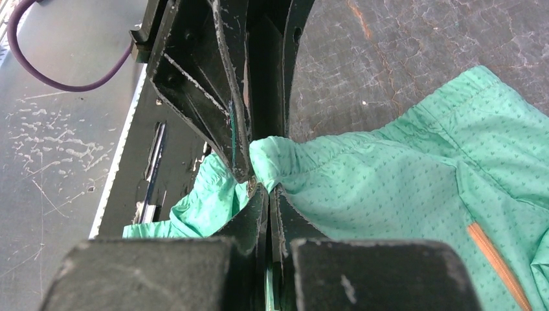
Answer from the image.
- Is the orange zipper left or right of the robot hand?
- Hmm, right.
